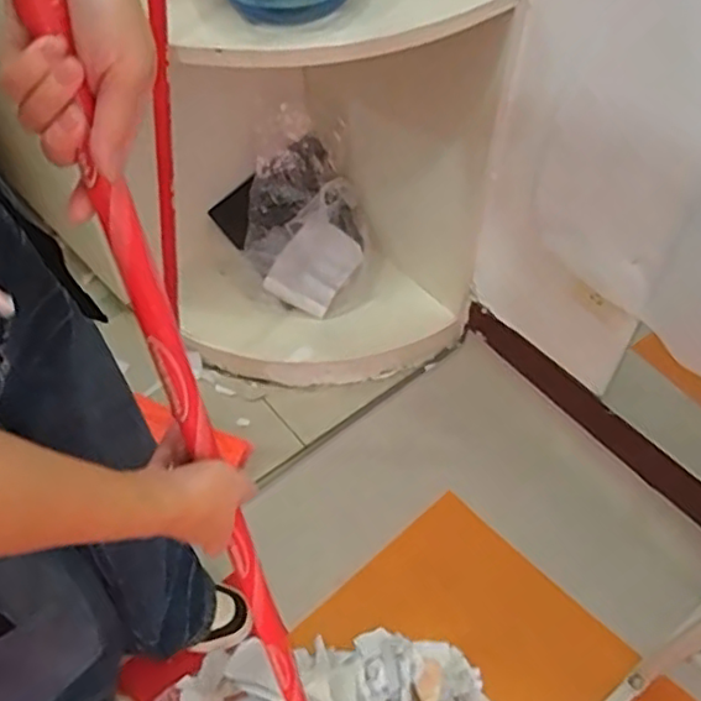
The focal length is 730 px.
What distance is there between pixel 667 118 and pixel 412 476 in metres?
0.686

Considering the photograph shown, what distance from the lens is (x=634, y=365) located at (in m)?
1.427

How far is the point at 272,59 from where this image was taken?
0.838 m

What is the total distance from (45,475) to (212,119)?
1.054 meters

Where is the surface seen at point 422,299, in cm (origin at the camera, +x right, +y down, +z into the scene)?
(13.6, -9.7, 139.6)

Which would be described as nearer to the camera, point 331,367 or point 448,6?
point 448,6

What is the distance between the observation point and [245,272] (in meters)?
1.357

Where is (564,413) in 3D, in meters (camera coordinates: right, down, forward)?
(0.382, 0.113, 1.328)

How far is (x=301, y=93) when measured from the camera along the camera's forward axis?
1305 mm

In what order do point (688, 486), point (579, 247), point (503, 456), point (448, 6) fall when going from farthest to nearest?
point (503, 456)
point (688, 486)
point (579, 247)
point (448, 6)

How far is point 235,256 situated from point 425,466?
0.521 metres

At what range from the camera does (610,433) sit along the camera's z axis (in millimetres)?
1216

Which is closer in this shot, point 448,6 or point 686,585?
point 448,6

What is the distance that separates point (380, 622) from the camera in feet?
3.614

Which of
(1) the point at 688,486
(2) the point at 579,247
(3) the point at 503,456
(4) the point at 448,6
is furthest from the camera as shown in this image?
(3) the point at 503,456

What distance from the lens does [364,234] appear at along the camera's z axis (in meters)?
1.375

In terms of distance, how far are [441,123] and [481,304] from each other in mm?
325

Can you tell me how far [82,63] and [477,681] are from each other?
38.65 inches

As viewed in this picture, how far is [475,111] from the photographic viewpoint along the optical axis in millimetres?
1112

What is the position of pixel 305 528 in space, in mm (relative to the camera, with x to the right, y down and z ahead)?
(-74, 292, 1192)

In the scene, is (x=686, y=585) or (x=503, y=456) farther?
(x=503, y=456)

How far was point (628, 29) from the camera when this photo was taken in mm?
851

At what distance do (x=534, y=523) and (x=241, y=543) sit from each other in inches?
30.12
